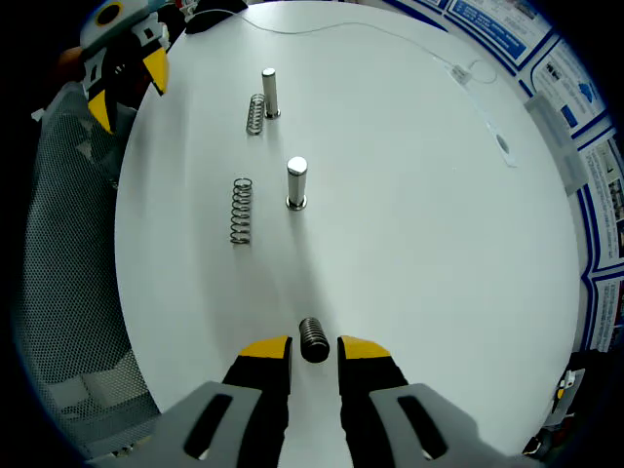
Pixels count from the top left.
From where this photo was taken, how far away is the point at (x=475, y=202) in m? 0.190m
please estimate depth for the point at (x=391, y=233)
I need it in m. 0.171m
Guess how far the point at (x=281, y=307) is from the lens. I need it in m. 0.152m
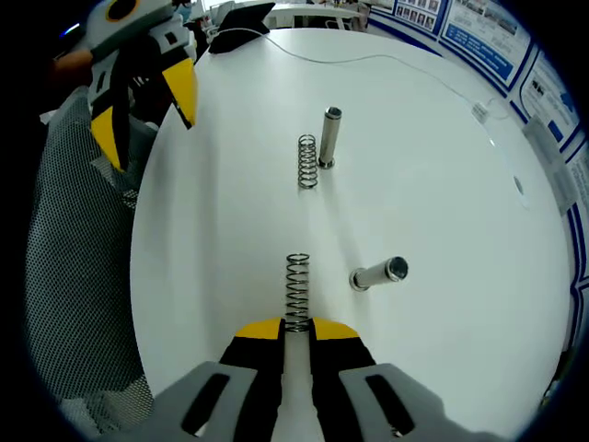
From where this photo was taken, how far away is the point at (x=387, y=196) in m? 0.156m
please estimate depth for the point at (x=385, y=175)
I need it in m. 0.163m
Guess how far the point at (x=239, y=72) is from the lens. I need it in m. 0.241m
